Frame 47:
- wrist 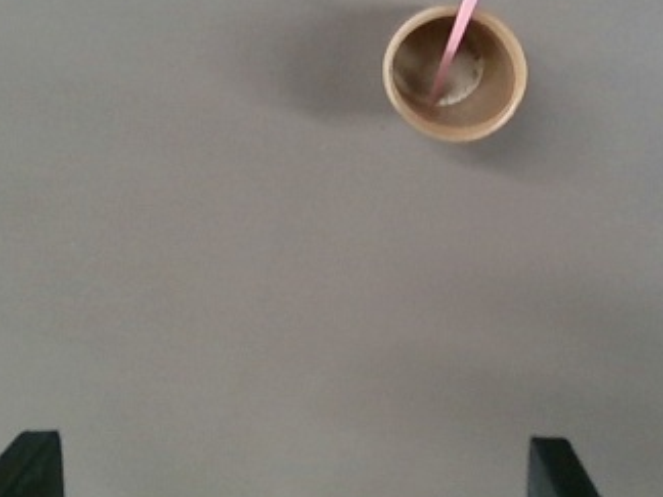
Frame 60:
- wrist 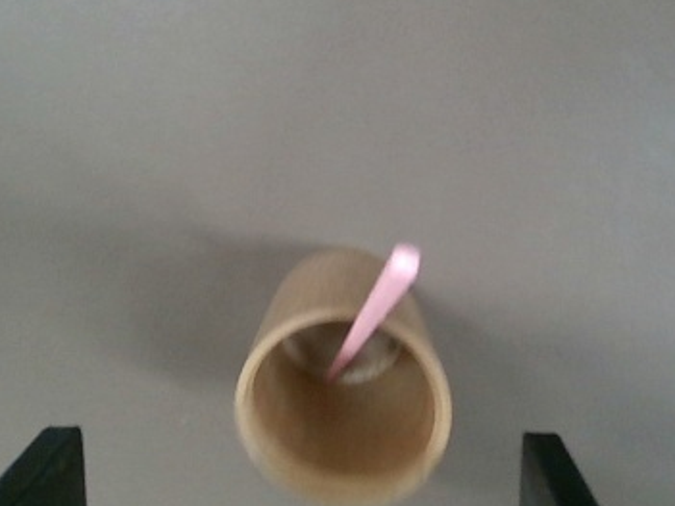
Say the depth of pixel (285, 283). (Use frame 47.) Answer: It's roughly 0.63 m from the lens.
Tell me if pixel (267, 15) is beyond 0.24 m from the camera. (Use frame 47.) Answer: yes
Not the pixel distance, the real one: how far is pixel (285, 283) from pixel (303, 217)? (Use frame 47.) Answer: About 0.06 m.
